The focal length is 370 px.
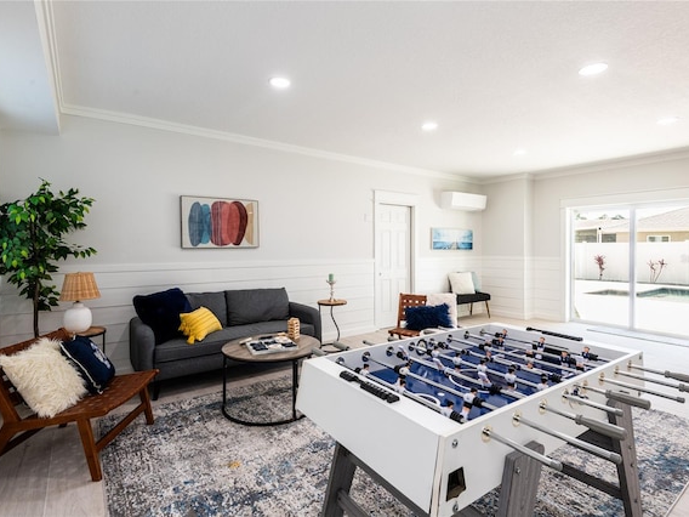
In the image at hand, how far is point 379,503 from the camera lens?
6.27 ft

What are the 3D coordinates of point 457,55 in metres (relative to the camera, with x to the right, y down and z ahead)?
(0.76, -1.36, 2.51)

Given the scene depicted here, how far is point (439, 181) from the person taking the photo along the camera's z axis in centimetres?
650

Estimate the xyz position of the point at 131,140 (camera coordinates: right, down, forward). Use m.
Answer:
(-2.12, -1.18, 3.66)

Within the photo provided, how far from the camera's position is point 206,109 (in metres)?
3.46

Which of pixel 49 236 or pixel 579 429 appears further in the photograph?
pixel 49 236

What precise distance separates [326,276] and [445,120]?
2.42m

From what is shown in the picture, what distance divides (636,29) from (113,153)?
4.21 m

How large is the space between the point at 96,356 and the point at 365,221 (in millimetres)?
3783

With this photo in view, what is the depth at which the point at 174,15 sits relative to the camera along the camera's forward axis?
6.77ft

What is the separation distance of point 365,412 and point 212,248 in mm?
3282

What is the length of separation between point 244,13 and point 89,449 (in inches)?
101

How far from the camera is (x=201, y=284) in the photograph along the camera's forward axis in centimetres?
406

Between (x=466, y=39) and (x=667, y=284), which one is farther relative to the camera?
(x=667, y=284)

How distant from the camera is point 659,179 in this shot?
5331mm

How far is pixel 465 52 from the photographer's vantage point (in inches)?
97.8

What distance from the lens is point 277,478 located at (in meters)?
2.09

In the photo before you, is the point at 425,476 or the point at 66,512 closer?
the point at 425,476

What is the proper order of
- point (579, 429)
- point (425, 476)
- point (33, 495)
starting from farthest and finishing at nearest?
point (33, 495)
point (579, 429)
point (425, 476)

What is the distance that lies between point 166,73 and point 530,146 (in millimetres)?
4187

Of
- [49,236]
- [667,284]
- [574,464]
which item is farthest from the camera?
[667,284]

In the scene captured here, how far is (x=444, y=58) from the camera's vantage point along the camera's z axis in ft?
8.42

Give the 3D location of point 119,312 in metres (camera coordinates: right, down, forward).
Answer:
(-2.20, 0.53, 3.58)
